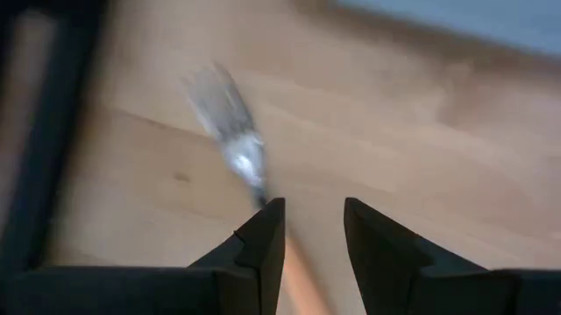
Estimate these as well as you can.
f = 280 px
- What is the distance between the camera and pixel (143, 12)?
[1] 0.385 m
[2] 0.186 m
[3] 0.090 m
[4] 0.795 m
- [2] 0.186 m
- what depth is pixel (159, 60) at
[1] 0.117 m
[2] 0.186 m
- [2] 0.186 m
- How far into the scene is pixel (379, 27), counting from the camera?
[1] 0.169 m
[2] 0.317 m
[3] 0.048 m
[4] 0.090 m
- [1] 0.169 m
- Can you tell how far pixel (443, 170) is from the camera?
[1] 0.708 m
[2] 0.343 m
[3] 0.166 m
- [3] 0.166 m
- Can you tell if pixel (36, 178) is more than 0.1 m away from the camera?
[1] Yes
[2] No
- [1] Yes
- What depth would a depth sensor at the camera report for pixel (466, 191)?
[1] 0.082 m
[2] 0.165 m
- [2] 0.165 m
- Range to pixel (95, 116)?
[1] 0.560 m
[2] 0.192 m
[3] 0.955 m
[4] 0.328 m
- [2] 0.192 m
